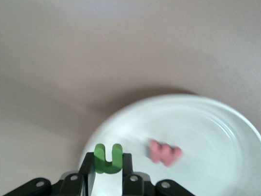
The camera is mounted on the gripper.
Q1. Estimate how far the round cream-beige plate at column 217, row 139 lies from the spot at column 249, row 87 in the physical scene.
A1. 64 millimetres

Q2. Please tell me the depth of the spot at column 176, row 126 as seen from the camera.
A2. 203 millimetres

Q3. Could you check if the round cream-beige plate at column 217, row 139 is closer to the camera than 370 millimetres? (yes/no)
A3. yes

